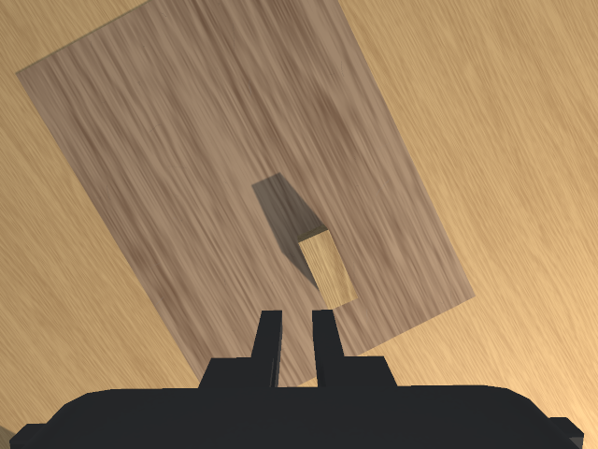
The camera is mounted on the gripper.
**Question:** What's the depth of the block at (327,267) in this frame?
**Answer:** 346 millimetres

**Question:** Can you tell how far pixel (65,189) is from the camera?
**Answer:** 372 millimetres

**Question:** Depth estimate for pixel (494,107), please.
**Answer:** 375 millimetres

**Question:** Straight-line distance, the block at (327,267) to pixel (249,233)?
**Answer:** 92 millimetres

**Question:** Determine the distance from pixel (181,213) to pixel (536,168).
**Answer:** 378 millimetres

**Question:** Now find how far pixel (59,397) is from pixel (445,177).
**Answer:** 483 millimetres

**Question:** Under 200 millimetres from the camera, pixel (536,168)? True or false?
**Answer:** false

